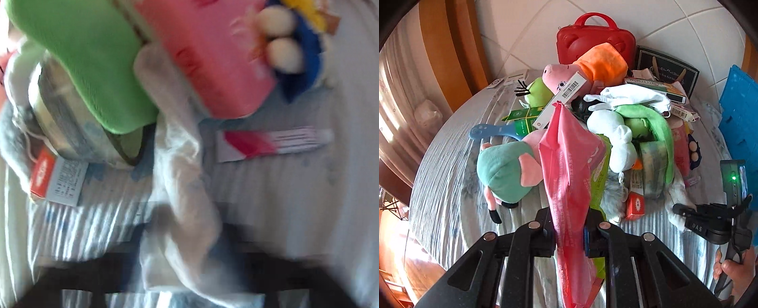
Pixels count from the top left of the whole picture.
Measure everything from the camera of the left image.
In the real scene, the crumpled white plastic bag located at (182, 193) and the pink tissue pack located at (199, 35) are separated by 3 inches, point to point.
The crumpled white plastic bag located at (182, 193) is at a depth of 4 inches.
The real-world distance between pixel (18, 127) and pixel (293, 186) is approximately 9 inches.
From the viewpoint of this photo, pixel (18, 127) is 5 inches away.
Between pixel (14, 144) and the pink tissue pack located at (199, 35), the one closer to the camera is the pink tissue pack located at (199, 35).
The distance from the camera to pixel (293, 186) is 6 inches.
From where the picture was taken, pixel (127, 59) is about 4 inches away.
